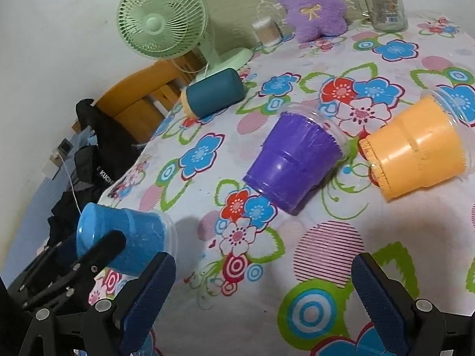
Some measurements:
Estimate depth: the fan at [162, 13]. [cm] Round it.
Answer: 36 cm
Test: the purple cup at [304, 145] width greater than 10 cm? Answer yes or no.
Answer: No
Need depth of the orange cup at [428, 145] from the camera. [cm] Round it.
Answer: 13 cm
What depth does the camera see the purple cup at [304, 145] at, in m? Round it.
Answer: 0.18 m
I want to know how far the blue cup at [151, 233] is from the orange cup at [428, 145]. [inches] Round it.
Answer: 9 in
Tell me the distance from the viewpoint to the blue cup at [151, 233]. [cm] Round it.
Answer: 19 cm
